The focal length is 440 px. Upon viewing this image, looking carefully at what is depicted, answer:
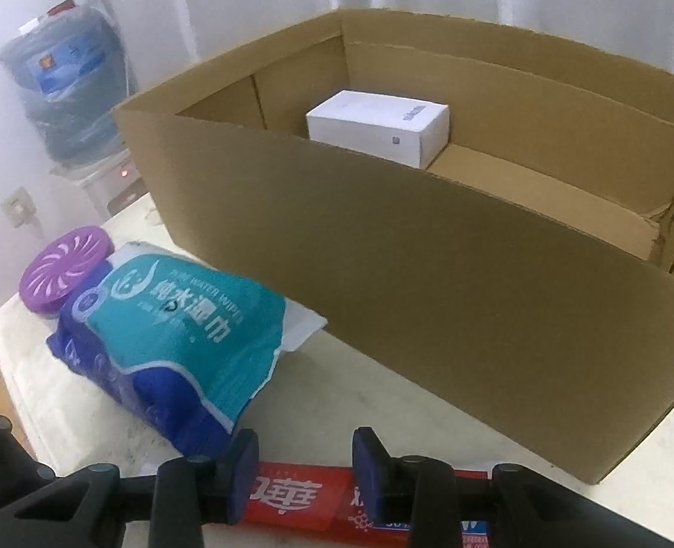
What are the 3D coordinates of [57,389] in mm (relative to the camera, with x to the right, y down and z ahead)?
(-169, 65, 222)

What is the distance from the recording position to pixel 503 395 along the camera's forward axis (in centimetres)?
16.0

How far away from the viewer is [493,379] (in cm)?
15.9

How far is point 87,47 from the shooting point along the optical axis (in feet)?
2.59

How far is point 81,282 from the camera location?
0.19 metres

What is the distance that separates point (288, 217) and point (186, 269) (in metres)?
0.05

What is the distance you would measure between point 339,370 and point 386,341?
3.1 cm

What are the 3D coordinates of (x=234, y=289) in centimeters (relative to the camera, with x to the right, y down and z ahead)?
(-4.2, 0.6, 17.7)

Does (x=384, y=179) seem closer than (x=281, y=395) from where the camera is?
Yes

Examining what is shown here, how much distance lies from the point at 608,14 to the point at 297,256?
1.158 feet

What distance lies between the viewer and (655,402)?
0.348 ft

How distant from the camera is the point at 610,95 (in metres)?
0.24

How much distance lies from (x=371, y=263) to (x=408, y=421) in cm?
7.4

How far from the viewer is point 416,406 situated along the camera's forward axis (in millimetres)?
192

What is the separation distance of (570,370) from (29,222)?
1310mm

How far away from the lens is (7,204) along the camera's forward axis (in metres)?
0.95

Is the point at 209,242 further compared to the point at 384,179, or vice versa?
the point at 209,242

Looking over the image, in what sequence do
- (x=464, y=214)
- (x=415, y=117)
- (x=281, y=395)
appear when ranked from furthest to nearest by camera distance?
(x=415, y=117) → (x=281, y=395) → (x=464, y=214)

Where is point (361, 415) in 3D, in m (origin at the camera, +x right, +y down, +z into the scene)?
(0.012, 0.063, 0.192)

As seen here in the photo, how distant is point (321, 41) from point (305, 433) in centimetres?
30.3

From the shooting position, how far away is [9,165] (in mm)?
906

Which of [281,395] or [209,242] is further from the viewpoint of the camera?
[209,242]

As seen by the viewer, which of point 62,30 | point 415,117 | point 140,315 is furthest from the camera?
point 62,30
